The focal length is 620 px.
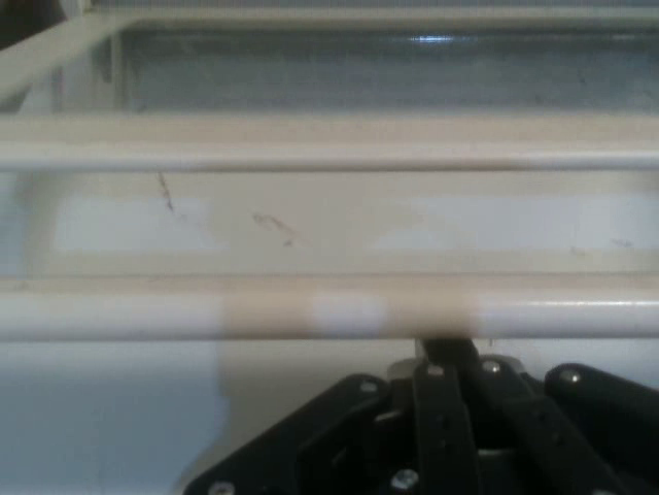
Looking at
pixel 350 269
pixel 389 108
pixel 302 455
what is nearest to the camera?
pixel 302 455

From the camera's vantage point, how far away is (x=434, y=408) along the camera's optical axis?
0.117 m

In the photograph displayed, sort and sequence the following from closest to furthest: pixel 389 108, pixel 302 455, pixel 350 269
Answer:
pixel 302 455, pixel 350 269, pixel 389 108

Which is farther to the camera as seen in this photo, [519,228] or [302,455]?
[519,228]

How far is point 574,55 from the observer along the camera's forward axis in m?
0.409

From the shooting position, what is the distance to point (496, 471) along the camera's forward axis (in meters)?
0.109

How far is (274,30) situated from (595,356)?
0.273 meters

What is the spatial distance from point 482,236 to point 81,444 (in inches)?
8.84

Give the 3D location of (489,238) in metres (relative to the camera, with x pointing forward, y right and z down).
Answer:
(0.340, 0.087, -0.004)

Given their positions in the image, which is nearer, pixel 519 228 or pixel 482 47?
pixel 519 228

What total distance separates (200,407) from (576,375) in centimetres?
19.9

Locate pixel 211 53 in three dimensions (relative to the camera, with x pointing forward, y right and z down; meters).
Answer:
(0.413, -0.078, -0.128)

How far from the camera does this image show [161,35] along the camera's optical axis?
0.409m

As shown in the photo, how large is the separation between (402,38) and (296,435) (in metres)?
0.344

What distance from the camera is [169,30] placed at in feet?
1.340

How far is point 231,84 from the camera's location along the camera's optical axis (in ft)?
1.351

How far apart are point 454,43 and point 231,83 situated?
0.149 metres

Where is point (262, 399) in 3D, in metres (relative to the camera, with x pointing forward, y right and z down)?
(0.293, -0.032, 0.072)

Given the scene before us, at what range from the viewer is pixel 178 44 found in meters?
0.413

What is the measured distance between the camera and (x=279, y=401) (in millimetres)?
292

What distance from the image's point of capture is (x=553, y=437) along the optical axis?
10.6 centimetres

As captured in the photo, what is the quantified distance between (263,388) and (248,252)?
7.8 centimetres
